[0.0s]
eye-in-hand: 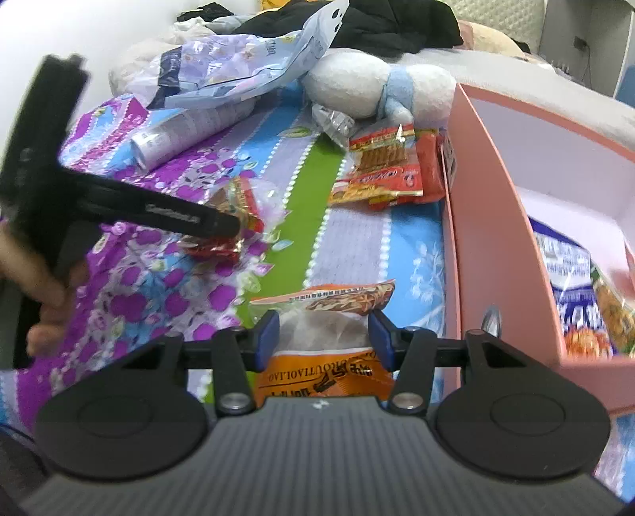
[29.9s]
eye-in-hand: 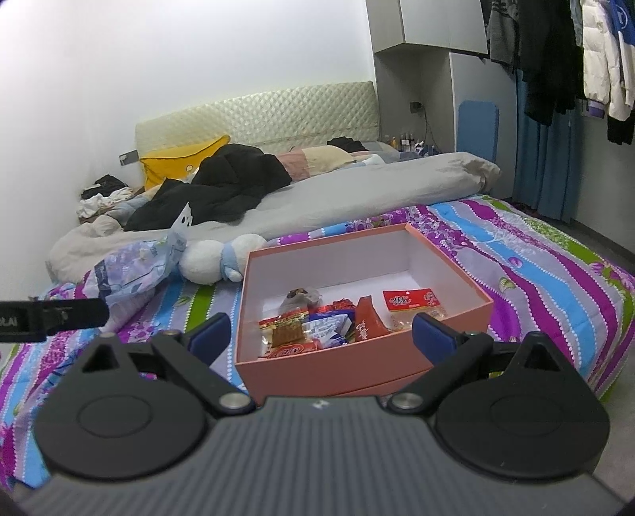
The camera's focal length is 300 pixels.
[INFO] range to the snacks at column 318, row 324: 47 centimetres
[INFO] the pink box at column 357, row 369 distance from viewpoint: 33 centimetres
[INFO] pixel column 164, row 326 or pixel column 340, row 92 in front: Pixel column 164, row 326
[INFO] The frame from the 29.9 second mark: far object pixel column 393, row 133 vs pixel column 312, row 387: Pixel column 393, row 133
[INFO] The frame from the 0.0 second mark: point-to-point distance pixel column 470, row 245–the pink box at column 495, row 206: 4 centimetres
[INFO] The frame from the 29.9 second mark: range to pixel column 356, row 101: 198 centimetres
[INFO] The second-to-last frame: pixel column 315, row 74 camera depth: 36 centimetres
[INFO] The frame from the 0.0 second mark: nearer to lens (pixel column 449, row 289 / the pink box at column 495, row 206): The pink box at column 495, row 206
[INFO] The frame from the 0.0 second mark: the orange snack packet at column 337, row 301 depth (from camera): 14 centimetres
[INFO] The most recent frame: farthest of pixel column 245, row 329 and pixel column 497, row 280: Pixel column 497, row 280
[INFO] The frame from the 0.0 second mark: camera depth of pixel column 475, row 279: 16 centimetres
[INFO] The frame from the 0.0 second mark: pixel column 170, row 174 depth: 33 centimetres
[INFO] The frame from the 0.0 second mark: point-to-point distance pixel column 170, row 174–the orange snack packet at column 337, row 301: 29 centimetres
